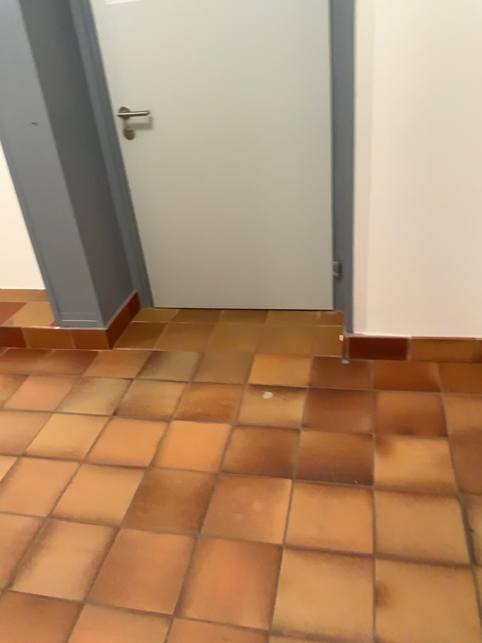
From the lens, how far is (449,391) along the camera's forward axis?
6.77 feet

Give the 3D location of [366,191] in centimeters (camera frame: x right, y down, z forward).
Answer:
(46, -45, 195)

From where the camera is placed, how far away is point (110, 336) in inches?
103

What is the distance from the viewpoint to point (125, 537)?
162 cm

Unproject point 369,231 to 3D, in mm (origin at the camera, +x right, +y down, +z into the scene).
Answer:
(491, -317, 2035)

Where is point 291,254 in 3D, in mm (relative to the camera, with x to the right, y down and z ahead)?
(248, -293, 2582)

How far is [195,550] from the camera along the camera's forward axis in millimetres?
1560

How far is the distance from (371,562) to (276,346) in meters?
1.14

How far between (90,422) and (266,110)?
147cm

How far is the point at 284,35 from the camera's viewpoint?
6.95 feet

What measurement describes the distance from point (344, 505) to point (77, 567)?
31.8 inches

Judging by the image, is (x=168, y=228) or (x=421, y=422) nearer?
(x=421, y=422)

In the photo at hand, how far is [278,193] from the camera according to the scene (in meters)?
2.44

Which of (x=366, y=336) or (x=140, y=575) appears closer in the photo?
(x=140, y=575)

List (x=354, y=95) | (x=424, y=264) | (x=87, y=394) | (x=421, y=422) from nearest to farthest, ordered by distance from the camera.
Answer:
(x=354, y=95) → (x=421, y=422) → (x=424, y=264) → (x=87, y=394)

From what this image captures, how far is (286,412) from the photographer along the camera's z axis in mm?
2059

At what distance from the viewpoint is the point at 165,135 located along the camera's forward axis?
95.1 inches

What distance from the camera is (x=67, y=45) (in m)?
2.19

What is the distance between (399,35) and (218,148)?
933 millimetres

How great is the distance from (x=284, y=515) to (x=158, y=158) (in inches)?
65.4

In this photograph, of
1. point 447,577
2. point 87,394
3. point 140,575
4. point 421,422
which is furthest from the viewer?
point 87,394

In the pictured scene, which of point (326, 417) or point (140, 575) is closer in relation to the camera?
point (140, 575)

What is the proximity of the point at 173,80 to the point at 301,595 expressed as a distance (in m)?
2.00
